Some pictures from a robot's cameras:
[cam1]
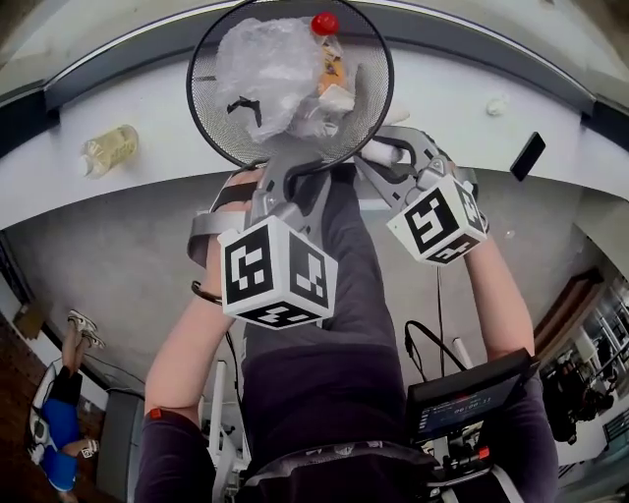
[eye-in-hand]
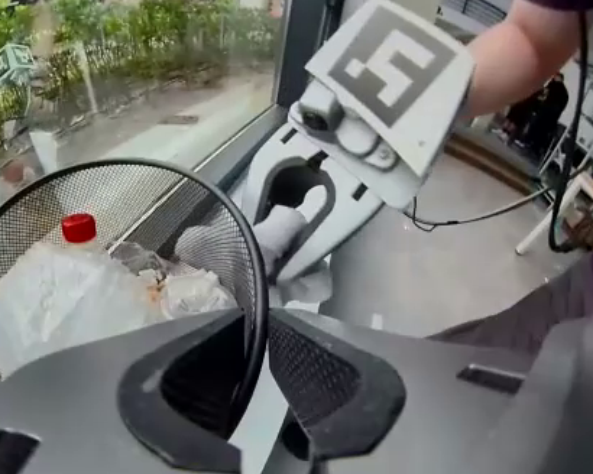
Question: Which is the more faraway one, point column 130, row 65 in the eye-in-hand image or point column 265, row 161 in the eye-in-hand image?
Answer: Point column 130, row 65 in the eye-in-hand image

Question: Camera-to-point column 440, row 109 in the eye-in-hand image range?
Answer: 8.1 centimeters

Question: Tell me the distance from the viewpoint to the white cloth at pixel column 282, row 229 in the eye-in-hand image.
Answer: 15.6 centimeters

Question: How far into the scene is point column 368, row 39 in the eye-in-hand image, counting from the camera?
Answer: 8.5 centimeters

